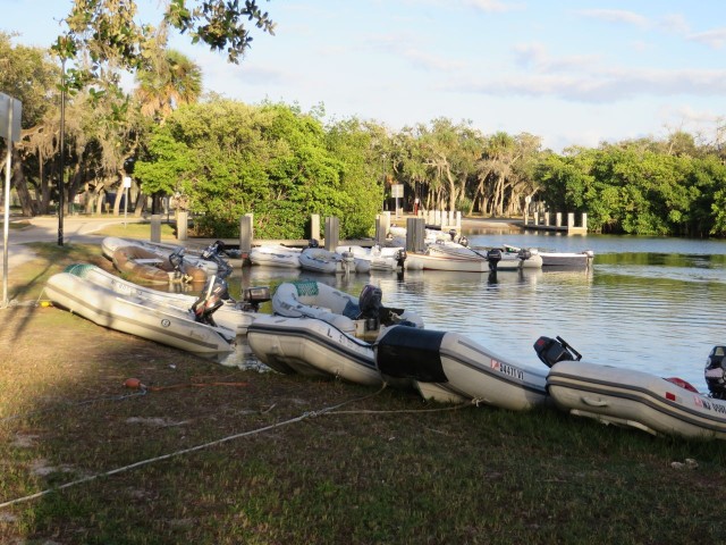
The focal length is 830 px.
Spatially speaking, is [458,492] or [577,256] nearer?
[458,492]

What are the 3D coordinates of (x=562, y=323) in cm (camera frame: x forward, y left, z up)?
(2150, -513, -130)

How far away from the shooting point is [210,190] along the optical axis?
4291cm

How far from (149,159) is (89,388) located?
53596 mm

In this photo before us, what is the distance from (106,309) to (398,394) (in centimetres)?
662

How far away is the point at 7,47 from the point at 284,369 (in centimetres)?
4348

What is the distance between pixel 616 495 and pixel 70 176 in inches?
2628

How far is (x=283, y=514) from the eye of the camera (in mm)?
5250

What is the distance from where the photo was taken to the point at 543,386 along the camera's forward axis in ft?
29.7

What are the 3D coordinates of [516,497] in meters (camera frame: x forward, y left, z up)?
(5.76, -1.06, -1.56)

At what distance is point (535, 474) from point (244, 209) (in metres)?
38.2

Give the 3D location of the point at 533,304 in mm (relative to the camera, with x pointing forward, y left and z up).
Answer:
(25344, -5187, -982)

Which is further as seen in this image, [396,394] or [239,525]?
[396,394]

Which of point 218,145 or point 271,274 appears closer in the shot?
point 271,274

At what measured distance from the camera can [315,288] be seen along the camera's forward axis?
59.0 feet

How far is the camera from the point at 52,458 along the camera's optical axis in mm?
6254

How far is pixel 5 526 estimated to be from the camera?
4902 mm

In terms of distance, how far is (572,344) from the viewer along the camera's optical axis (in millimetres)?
17969

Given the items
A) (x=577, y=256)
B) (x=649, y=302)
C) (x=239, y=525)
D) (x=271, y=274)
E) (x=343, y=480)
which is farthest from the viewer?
(x=577, y=256)

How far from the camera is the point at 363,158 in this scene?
4859 cm

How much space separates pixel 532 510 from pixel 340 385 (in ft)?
15.3

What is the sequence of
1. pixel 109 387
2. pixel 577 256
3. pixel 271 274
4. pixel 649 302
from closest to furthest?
pixel 109 387, pixel 649 302, pixel 271 274, pixel 577 256

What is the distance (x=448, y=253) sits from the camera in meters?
36.8
